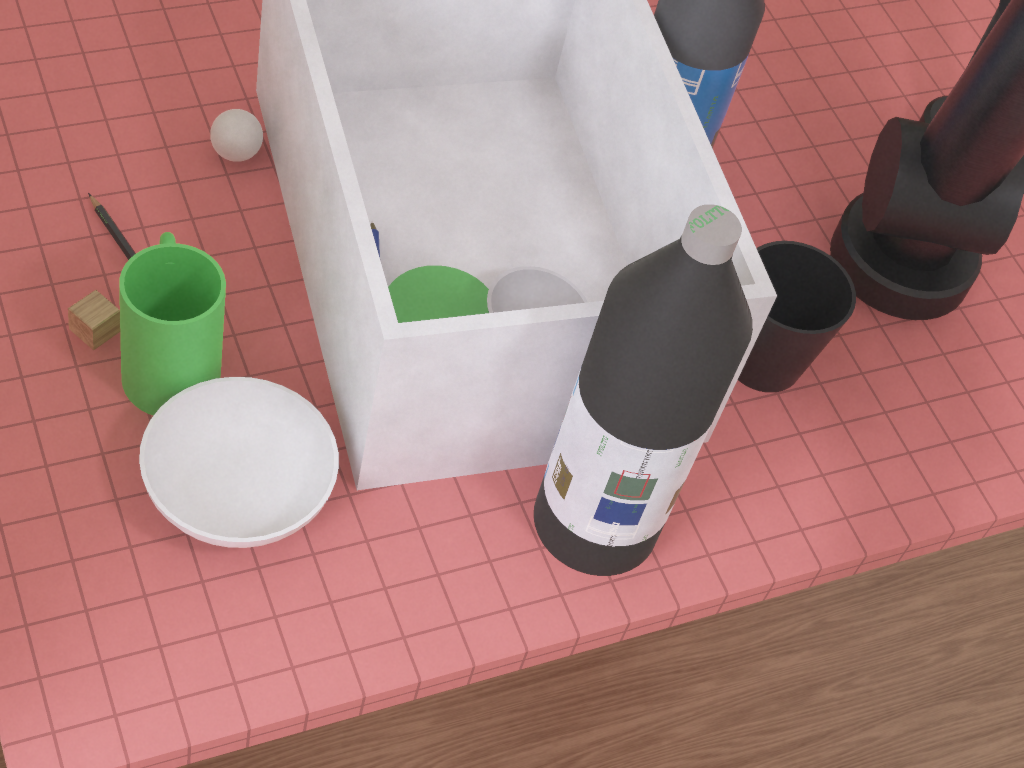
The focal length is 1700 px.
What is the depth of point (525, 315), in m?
1.052
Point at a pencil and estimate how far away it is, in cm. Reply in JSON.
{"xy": [112, 228], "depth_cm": 124.4}
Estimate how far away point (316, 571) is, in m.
1.116
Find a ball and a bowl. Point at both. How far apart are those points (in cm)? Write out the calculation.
Ball: at (236, 135), depth ≈ 128.2 cm
Bowl: at (238, 461), depth ≈ 115.0 cm
Gap in the image plane ≈ 24.0 cm
Depth gap = 128.2 − 115.0 = 13.2 cm
Distance = √(gap in the image plane² + depth gap²) = √(24.0² + 13.2²) = 27.4 cm
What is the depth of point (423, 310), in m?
1.249
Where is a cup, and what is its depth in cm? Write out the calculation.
Position in the image: (801, 306)
Opposite edges: (790, 386), (810, 245)
Size in pixels = √((810 − 790)² + (386 − 245)²) = 142 px
Physical size ≈ 10.5 cm
Distance from the camera = focal length × physical size ÷ size in pixels = 1700 × 10.5 ÷ 142 = 125.7 cm
